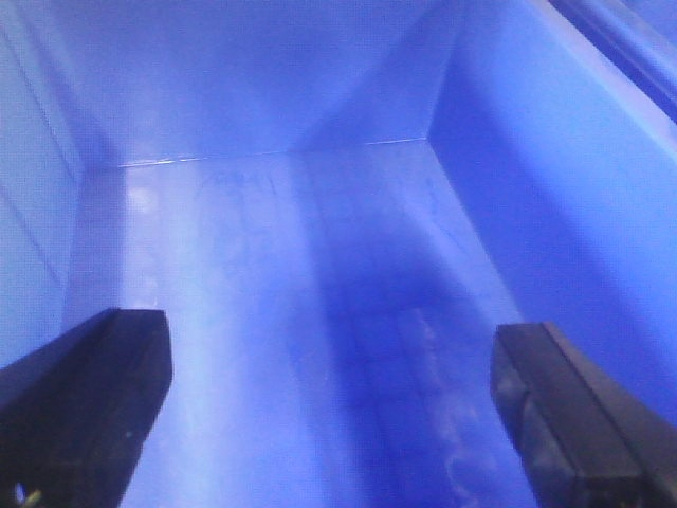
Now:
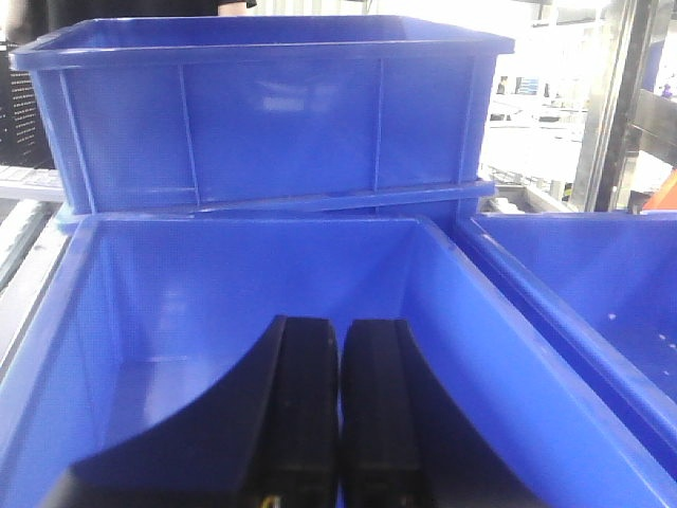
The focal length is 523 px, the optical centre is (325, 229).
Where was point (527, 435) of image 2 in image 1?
[631, 271]
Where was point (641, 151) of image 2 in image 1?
out of view
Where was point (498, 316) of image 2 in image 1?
[610, 102]
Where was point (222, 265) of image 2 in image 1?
[192, 34]
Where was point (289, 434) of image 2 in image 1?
on the gripper
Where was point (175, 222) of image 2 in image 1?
out of view
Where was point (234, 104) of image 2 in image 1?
out of view
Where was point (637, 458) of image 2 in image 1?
out of view
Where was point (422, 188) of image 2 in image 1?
out of view
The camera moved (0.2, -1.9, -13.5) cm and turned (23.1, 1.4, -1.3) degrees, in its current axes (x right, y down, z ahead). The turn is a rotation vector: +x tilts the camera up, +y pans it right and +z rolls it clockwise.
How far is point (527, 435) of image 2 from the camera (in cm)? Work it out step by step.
In image 1: (631, 271)
Lens distortion: small
Corrected for the turn = (631, 271) rotated by (-23.1, -1.4, 1.3) degrees = (648, 509)
Shift in x = 648 - 527 = 121 px
Pixels from centre = 648 - 325 = 323 px
Depth = (focal length · move right - pixels from centre · move ahead) / shift = (523 · 0.2 - 323 · (-13.5)) / 121 = (104.6 - (-4360.5)) / 121 = 4465.1 / 121 = 36.9 cm
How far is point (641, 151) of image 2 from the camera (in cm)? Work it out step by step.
In image 1: out of view, so can't triangulate
Depth by eye ≈ 98.9 cm
